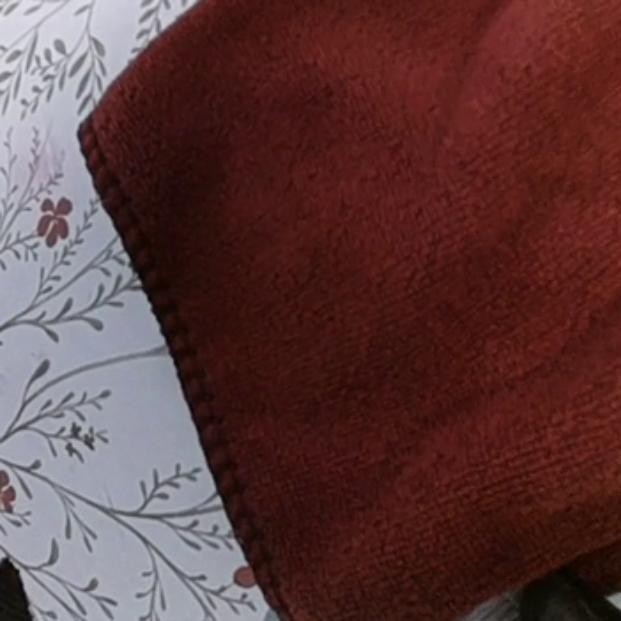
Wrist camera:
<question>A hand reaching in from which edge of the photo is less likely to knock the towel at pixel (x=473, y=188), left or right?</question>
<answer>left</answer>
<question>If you faced the camera, which of your ears, right or left, would be nearer to the towel at pixel (x=473, y=188)?</question>
<answer>left</answer>
